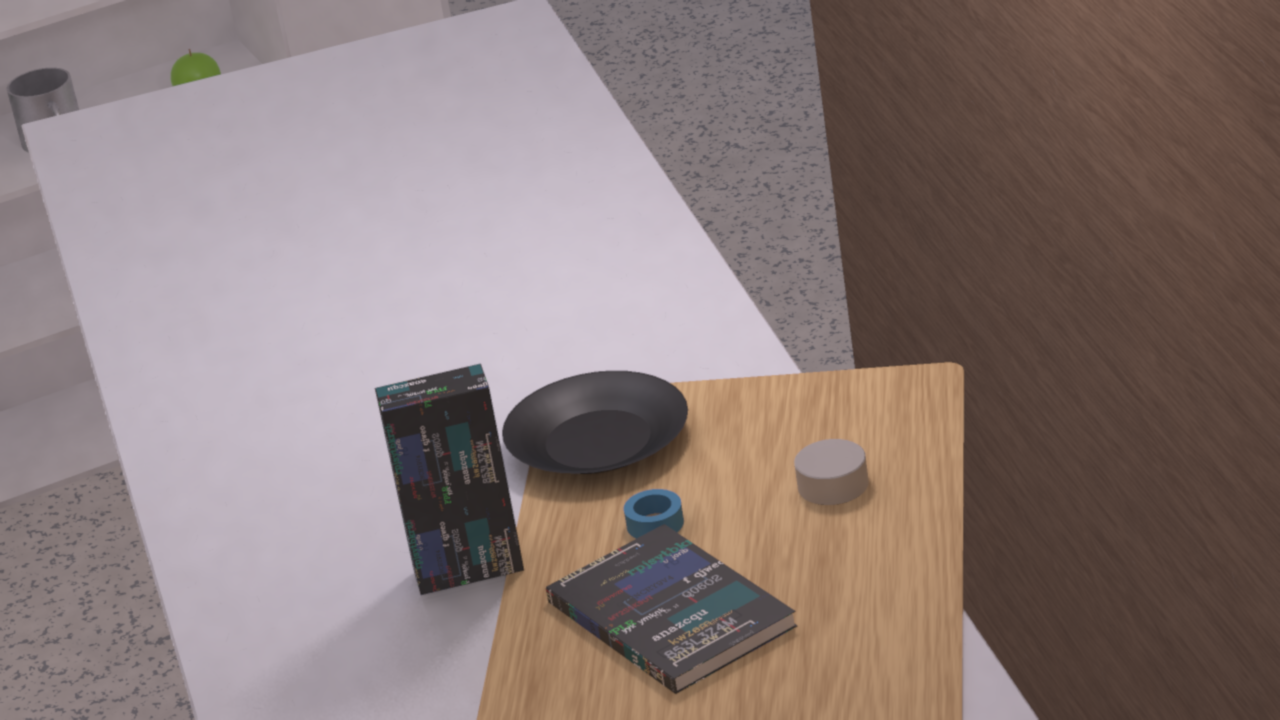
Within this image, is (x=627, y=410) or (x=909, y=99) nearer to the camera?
(x=627, y=410)

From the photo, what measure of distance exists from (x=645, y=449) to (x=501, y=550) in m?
0.19

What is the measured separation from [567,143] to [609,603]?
838 millimetres

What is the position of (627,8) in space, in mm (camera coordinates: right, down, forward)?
(-21, -597, 5536)

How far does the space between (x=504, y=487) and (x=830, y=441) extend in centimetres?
28.5

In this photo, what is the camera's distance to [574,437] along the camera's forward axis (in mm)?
2814

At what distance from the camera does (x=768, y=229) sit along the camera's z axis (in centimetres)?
481.2

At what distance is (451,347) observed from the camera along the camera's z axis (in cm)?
298.8

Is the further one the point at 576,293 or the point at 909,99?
the point at 909,99

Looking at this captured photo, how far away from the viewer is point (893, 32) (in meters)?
3.43

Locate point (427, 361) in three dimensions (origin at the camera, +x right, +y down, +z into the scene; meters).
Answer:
(-0.194, 0.001, 2.972)

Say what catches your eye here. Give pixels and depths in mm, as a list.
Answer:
- cylinder (831, 472): 2669 mm
- plate (595, 422): 2830 mm

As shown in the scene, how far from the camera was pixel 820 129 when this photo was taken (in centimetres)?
506.0

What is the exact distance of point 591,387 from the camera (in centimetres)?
285.9

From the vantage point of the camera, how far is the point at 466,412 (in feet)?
8.44

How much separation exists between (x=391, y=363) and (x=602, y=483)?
314 mm

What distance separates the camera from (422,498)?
260.4cm

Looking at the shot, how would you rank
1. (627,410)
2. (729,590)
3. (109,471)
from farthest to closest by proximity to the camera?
(109,471), (627,410), (729,590)
